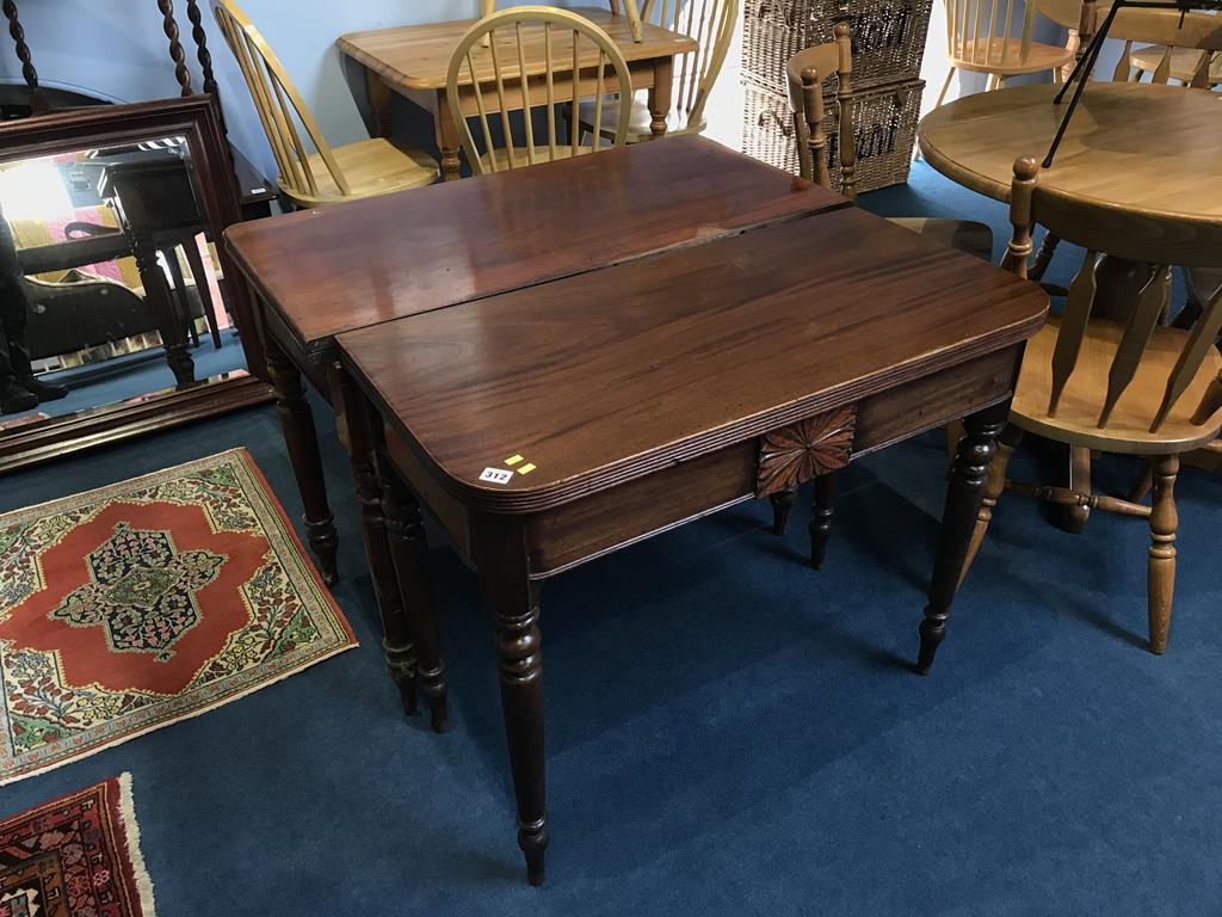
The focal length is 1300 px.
Which is more close to camera, the tapered wooden leg near column 519, row 674 or the wicker basket near column 869, row 130?
The tapered wooden leg.
From where this photo was taken, how far away is the table apron near column 709, row 472? Give it in m. Round it.
1.7 metres.
Compare the spot at column 634, row 565 with the spot at column 1099, row 232: which one is closer to the camera?
The spot at column 1099, row 232.
